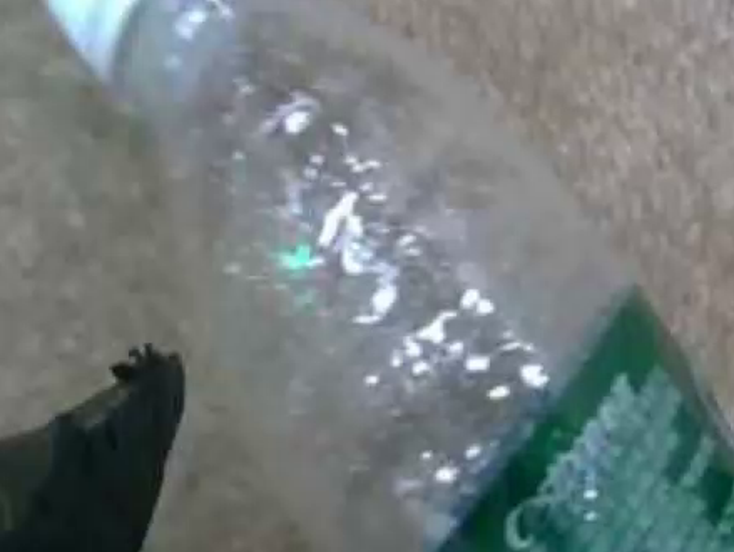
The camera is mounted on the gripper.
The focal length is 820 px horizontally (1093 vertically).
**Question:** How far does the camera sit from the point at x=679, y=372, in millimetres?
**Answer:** ~109 millimeters

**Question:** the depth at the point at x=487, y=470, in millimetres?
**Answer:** ~102 millimeters

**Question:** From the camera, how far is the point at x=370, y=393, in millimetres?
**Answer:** ~113 millimeters

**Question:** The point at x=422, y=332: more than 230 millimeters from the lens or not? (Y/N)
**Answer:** N

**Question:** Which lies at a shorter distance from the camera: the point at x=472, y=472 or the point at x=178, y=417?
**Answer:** the point at x=472, y=472

